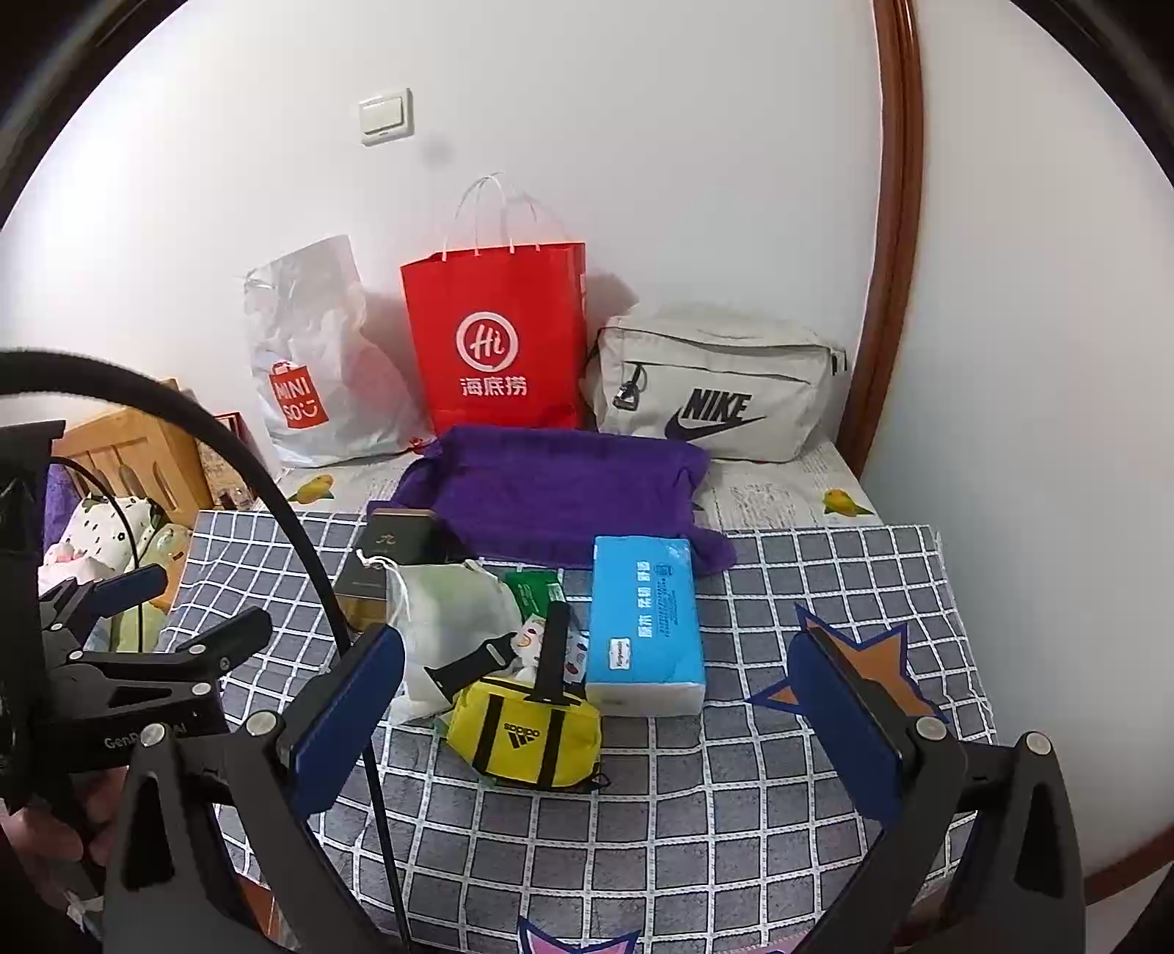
- In image pixel coordinates, with x growing rightward, does the grey Nike pouch have a larger x value than the green packet at [532, 588]?
= yes
- For which would a laser rangefinder at the camera measure a shorter light flight time: the grey Nike pouch or the blue tissue pack?
= the blue tissue pack
